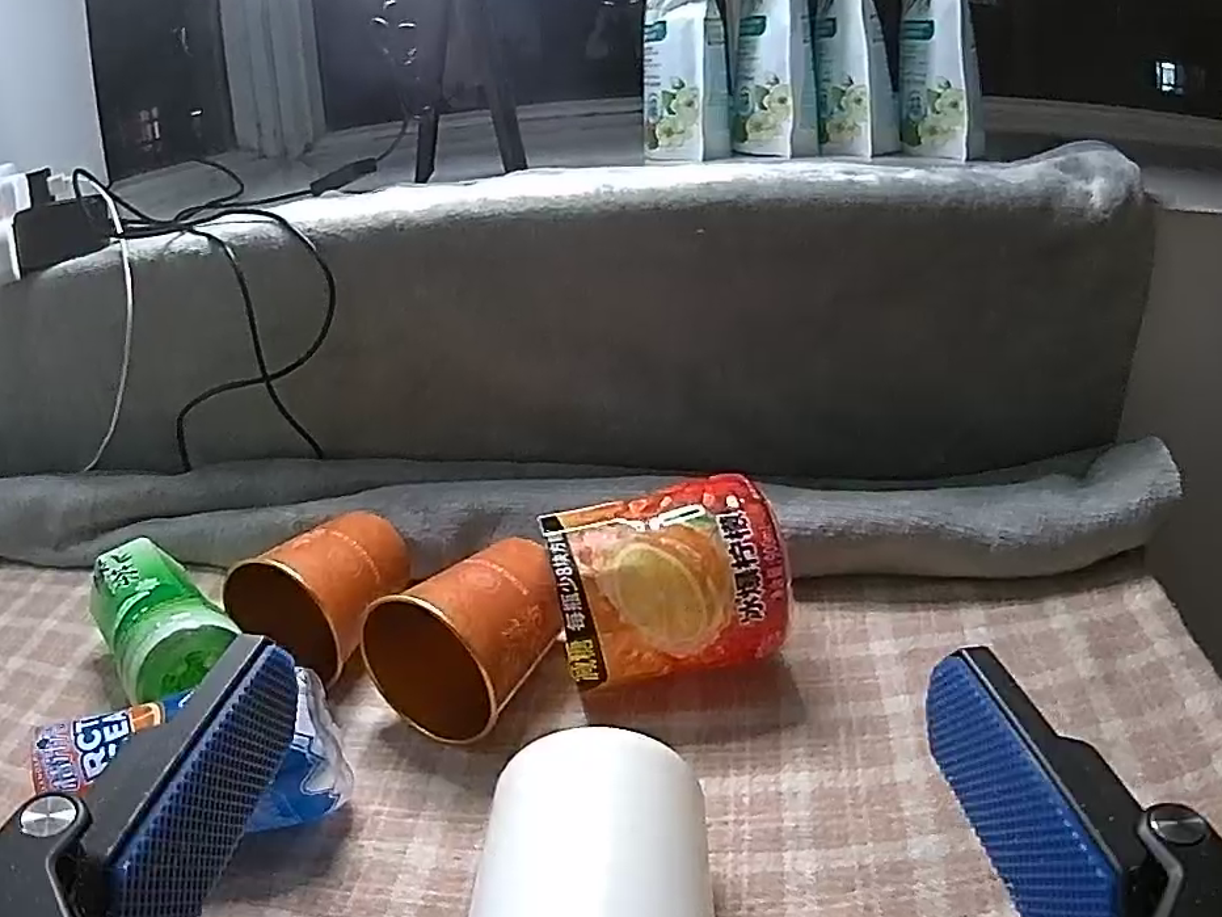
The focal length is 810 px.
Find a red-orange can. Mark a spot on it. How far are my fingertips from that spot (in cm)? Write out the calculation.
Where the fingertips would meet: at (612, 648), depth ≈ 12.9 cm
Red-orange can: at (669, 581), depth ≈ 31.5 cm
Ahead = object depth − fingertip depth = 31.5 − 12.9 = 18.6 cm
Right of the fingertips ≈ 2.4 cm
Down from the fingertips ≈ 2.5 cm
Total distance = √(ahead² + right² + down²) = √(18.6² + 2.4² + 2.5²) = 18.9 cm
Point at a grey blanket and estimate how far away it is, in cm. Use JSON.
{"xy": [1056, 516], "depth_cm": 36.5}
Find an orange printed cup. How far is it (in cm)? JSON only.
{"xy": [487, 611], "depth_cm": 31.8}
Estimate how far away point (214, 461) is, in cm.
48.7
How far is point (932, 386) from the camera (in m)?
0.42
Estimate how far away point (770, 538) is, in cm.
32.2
